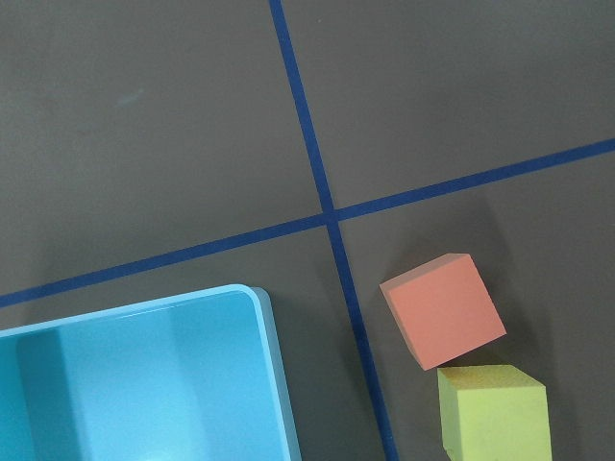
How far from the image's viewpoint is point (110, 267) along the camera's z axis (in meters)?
0.377

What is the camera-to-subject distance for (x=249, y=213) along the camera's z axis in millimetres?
373

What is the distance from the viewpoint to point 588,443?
355 millimetres

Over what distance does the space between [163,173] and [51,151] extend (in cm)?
10.1

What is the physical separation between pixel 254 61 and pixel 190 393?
0.281 m

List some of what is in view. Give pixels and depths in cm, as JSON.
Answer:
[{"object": "orange cube", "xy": [442, 310], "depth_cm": 30.5}]

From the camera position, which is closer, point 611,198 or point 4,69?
point 611,198

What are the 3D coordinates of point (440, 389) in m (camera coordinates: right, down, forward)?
(0.106, 0.125, 0.356)

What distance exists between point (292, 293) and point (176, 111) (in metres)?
0.182

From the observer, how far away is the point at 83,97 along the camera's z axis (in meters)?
0.382

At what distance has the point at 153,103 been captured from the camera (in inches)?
14.93

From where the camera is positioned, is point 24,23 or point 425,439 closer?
point 425,439

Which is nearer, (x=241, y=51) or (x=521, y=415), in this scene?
(x=521, y=415)

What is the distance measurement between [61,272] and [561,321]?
415 mm

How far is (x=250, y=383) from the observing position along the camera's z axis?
0.366 m

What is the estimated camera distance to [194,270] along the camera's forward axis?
373 millimetres

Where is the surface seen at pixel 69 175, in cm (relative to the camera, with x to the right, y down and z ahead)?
(-20.3, -4.9, 38.1)

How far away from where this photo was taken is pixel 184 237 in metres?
0.375
